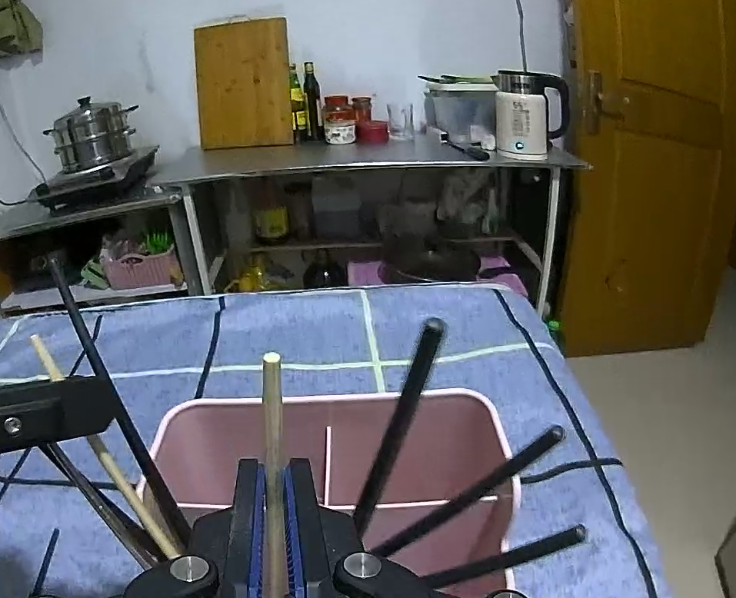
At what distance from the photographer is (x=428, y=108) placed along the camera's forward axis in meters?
1.525

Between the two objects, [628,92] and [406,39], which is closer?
[628,92]

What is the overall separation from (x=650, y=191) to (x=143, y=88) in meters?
1.718

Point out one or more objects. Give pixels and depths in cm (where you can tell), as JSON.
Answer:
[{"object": "pink divided utensil holder", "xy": [434, 456], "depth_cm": 21.9}, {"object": "wooden chopstick", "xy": [273, 424]}]

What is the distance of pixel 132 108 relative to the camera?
4.172 ft

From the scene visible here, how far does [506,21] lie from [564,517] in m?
1.610

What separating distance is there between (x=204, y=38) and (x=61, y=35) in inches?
21.23

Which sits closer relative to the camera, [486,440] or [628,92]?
[486,440]

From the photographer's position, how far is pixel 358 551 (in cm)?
8.2

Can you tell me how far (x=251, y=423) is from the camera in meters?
0.210

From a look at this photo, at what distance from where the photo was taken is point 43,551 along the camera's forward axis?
24.7cm

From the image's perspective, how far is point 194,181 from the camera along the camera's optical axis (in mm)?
1133

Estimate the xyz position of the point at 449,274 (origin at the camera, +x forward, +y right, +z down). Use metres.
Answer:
(1.363, 0.238, -0.075)

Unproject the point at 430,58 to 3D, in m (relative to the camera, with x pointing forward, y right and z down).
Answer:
(1.450, 0.244, -0.808)

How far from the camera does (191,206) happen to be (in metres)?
1.168

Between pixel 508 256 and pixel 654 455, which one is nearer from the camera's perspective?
pixel 654 455

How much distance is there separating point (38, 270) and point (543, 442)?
5.259ft

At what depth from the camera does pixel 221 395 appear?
410mm
